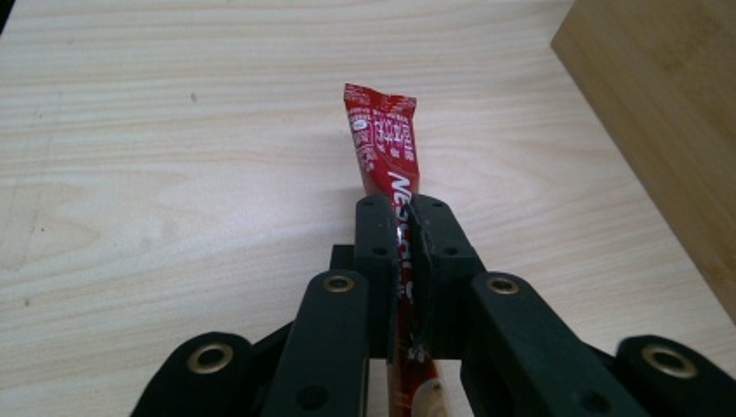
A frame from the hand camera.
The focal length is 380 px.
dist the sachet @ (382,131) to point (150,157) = 11cm
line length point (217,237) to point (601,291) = 15cm
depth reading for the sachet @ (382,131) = 10cm
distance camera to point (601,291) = 14cm
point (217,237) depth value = 14cm
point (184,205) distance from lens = 15cm
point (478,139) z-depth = 17cm
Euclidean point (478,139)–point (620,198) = 7cm
